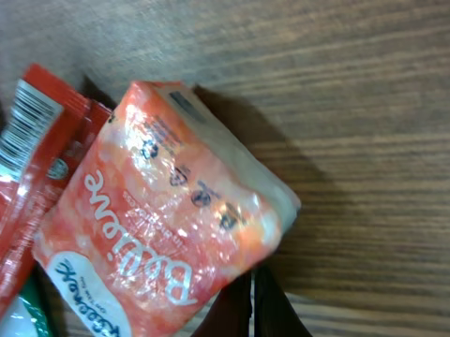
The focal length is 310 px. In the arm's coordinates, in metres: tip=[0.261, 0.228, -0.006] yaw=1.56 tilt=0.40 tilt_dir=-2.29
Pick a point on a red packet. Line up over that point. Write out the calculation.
Red packet: pixel (41, 146)
Going straight down, the gripper lands at: (257, 268)
Error right in the image ≈ -0.072 m
Error up in the image ≈ 0.040 m
Image right, in the arm's axes = (cos(yaw), sin(yaw)) = (cos(1.56), sin(1.56)) = (0.011, 1.000)
Image up, in the arm's axes = (-sin(yaw), cos(yaw)) = (-1.000, 0.011)
Move = error right × image right + error up × image up = -0.072 × (0.011, 1.000) + 0.040 × (-1.000, 0.011) = (-0.041, -0.072) m
New position = tip + move = (0.261, 0.228) + (-0.041, -0.072) = (0.220, 0.156) m
Length of the move = √((-0.041)² + (-0.072)²) = 0.083 m
Lined up to begin with (within 0.02 m)? 0.083 ≥ 0.02, so no
